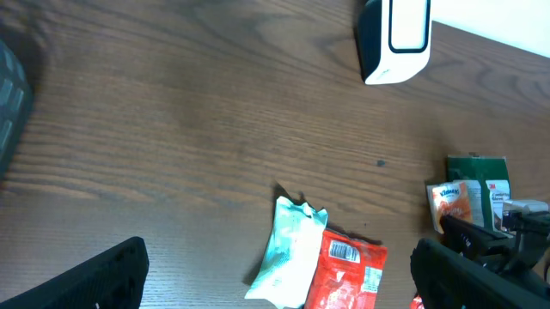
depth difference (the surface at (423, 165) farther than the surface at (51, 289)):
39.8cm
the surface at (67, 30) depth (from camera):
32.1cm
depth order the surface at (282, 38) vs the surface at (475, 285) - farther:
the surface at (282, 38)
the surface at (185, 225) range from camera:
33.5cm
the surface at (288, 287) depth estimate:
34.2cm
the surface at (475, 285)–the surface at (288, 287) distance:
31.0cm
